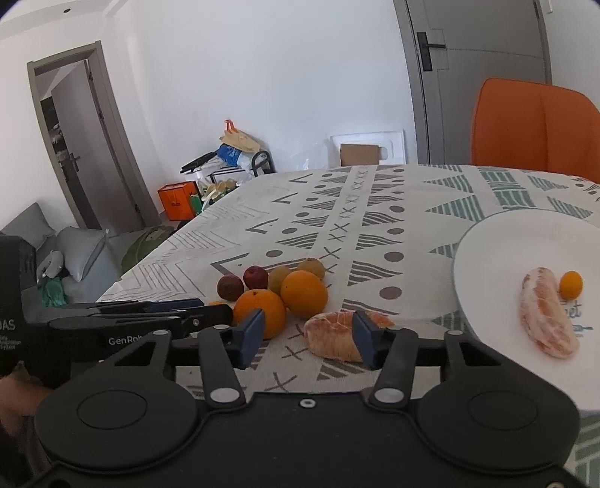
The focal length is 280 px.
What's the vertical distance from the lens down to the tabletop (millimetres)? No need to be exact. 167 mm
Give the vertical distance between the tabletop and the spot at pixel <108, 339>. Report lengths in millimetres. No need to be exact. 86 mm
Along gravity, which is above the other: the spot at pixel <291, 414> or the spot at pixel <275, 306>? the spot at pixel <291, 414>
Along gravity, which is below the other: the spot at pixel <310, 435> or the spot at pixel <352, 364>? the spot at pixel <352, 364>
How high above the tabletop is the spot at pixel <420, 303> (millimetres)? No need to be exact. 0 mm
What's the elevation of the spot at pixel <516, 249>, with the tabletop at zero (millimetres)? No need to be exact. 15 mm
